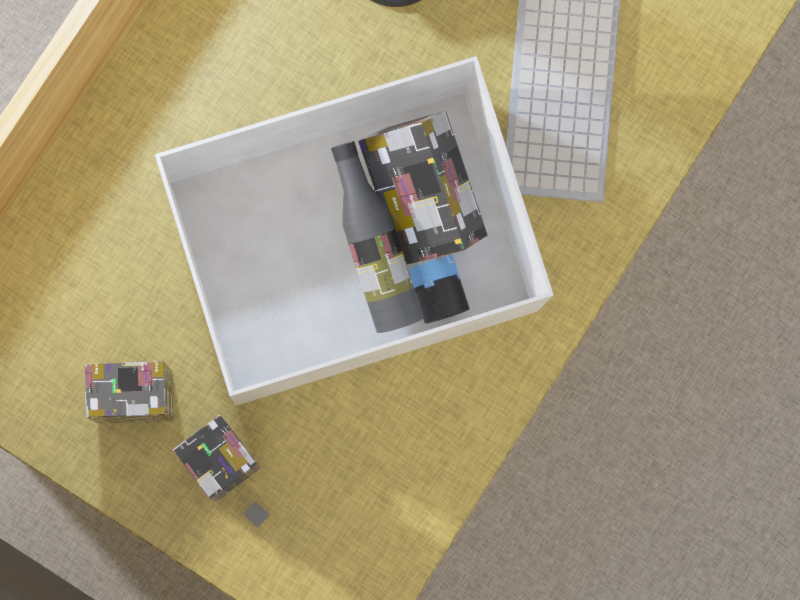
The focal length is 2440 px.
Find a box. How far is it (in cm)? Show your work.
Pixel: (424, 187)
Edges: (401, 123), (445, 254)
Size in the image = √((445 - 401)² + (254 - 123)²) = 138 px
True size ≈ 16.7 cm
Depth = focal length × true size / size in the image = 2440 × 16.7 / 138 = 295.3 cm
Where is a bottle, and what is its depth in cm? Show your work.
Pixel: (375, 247)
Edges: (342, 144), (400, 327)
Size in the image = √((400 - 342)² + (327 - 144)²) = 192 px
True size ≈ 23.1 cm
Depth = focal length × true size / size in the image = 2440 × 23.1 / 192 = 293.6 cm
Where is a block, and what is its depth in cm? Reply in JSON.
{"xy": [256, 514], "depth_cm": 305.5}
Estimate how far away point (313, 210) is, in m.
3.107
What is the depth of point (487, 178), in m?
3.118
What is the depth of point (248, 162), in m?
3.110
